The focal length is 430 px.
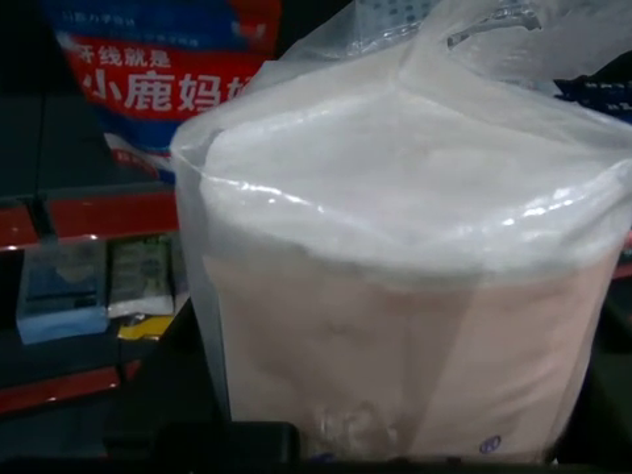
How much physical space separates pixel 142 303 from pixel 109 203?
1.223ft

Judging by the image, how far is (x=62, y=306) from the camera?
70.1 cm

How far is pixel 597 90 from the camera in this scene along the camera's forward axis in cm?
57.7

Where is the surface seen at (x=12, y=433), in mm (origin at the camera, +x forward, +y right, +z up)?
(989, -645, -421)

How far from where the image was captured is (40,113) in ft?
1.450

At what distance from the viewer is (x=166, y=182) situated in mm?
407

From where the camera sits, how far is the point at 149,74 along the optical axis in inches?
12.99

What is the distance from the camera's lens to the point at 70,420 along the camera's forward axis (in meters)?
1.016

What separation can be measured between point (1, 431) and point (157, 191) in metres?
0.905

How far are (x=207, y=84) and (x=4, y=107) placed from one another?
0.235 metres

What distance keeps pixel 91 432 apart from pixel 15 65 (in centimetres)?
82.0

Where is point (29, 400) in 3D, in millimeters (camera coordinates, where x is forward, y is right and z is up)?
(697, -431, -248)

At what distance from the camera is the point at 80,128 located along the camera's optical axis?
0.436 m

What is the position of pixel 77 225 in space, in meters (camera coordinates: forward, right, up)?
(0.399, -0.208, 0.010)

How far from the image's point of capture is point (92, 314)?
70.7cm

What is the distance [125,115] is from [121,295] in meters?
0.451

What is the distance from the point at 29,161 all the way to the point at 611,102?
67.9 cm

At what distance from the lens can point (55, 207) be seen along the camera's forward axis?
38.8 centimetres
